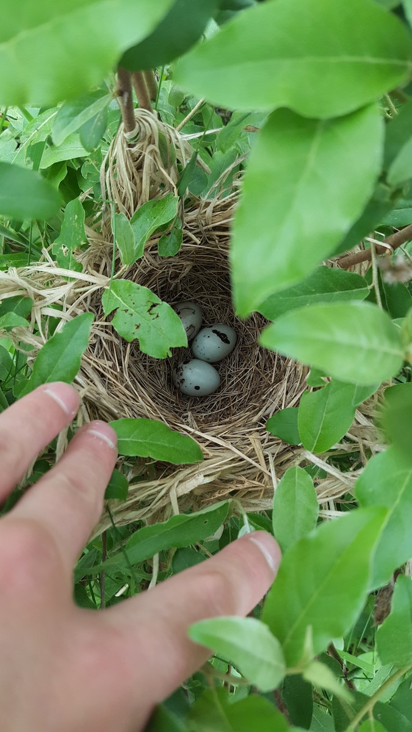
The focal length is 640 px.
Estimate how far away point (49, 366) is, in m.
0.207
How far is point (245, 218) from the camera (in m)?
0.130
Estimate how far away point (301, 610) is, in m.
0.150
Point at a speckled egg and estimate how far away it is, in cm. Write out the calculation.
Location: (196, 377)
Endpoints: (173, 373), (220, 382)
Size in the image = sqrt((220 - 173)^2 + (382 - 373)^2) = 48 px
Actual size: about 3.0 cm
Depth = focal length * actual size / size in the image = 640 * 3.0 / 48 = 40.0 cm
